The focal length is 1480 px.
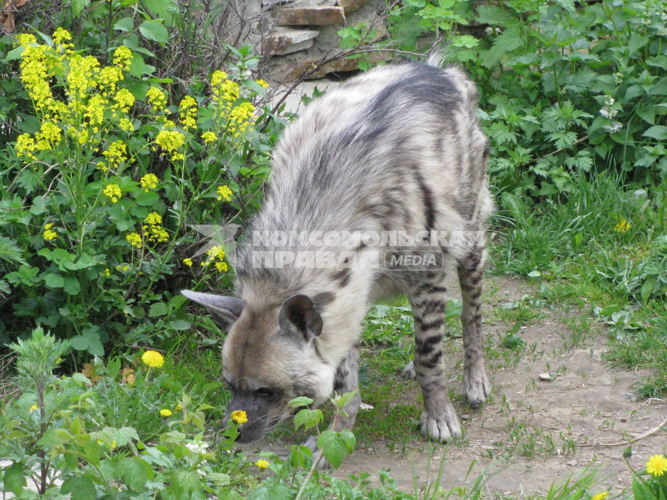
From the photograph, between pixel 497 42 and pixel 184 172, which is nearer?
pixel 184 172

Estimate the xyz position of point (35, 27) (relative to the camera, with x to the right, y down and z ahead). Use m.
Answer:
(-1.56, -1.16, 7.72)

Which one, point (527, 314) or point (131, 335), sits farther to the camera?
point (527, 314)

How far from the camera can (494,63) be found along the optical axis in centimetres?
1137

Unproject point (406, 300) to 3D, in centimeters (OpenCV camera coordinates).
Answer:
(47, 32, 949)

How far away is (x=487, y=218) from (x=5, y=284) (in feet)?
11.4

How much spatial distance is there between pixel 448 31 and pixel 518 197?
1.60 meters

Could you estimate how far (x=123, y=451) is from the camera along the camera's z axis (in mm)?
6094

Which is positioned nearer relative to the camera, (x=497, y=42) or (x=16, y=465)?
(x=16, y=465)

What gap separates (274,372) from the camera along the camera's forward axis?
6.04m

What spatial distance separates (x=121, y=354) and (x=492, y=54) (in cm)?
487

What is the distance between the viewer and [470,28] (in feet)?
41.6

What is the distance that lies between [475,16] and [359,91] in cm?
474

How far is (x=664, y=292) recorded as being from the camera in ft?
28.6

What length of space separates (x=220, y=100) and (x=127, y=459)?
3.24 metres

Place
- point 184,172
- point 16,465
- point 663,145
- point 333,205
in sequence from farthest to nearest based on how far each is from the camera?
1. point 663,145
2. point 184,172
3. point 333,205
4. point 16,465

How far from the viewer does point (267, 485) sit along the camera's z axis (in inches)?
181

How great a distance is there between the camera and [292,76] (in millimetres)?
12516

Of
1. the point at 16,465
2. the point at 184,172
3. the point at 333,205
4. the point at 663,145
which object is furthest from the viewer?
the point at 663,145

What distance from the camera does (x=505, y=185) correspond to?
11109 millimetres

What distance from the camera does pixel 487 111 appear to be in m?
11.7

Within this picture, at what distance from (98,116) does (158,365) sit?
3.99 ft

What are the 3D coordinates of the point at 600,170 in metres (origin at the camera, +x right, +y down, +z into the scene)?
(1.99, -0.59, 11.02)
